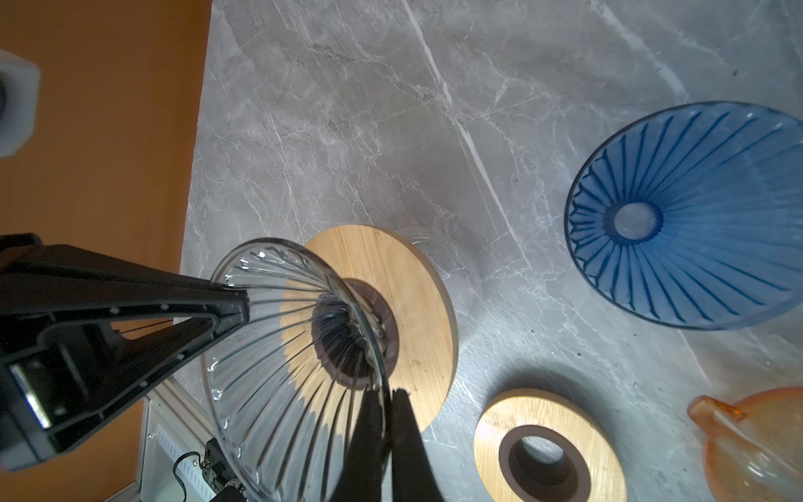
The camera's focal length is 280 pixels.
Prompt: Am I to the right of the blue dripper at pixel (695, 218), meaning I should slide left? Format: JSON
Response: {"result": false}

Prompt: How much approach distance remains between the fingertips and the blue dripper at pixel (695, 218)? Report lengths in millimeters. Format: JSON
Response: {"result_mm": 99}

